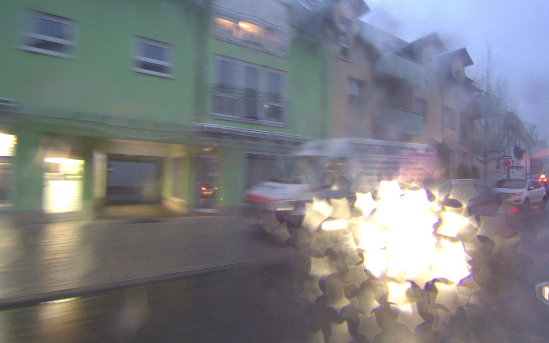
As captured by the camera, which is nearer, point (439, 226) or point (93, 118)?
point (439, 226)

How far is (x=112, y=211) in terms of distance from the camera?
1002 cm

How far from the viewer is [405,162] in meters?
8.18

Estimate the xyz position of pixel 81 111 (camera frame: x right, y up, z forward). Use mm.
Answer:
(-5563, 1685, 8006)

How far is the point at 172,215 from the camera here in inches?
364

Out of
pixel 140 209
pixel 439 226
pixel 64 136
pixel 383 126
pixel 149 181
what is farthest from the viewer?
pixel 149 181

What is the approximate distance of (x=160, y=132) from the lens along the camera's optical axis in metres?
9.02

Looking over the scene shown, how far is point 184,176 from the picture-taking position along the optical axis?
34.7ft

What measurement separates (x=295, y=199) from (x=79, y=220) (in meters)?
6.19

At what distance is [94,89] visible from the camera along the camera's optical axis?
26.8 feet

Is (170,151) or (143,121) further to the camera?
(170,151)

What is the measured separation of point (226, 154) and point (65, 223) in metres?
5.23

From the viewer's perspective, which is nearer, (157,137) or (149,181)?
(157,137)

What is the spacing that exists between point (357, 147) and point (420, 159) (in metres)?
2.66

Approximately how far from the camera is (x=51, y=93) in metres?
7.70

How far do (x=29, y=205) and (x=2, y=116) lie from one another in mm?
2258

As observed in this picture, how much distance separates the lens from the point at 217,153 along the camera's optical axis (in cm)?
1035

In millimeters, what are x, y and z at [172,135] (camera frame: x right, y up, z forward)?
(-3399, 1196, 9164)

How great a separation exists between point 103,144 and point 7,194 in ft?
20.4

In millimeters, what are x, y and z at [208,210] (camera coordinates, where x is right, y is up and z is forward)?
(-2549, -1331, 10461)

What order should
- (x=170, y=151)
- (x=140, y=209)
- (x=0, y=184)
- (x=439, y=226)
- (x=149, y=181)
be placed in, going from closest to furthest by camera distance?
(x=439, y=226), (x=0, y=184), (x=140, y=209), (x=170, y=151), (x=149, y=181)

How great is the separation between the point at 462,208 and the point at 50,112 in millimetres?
9919

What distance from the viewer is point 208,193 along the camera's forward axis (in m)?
10.5
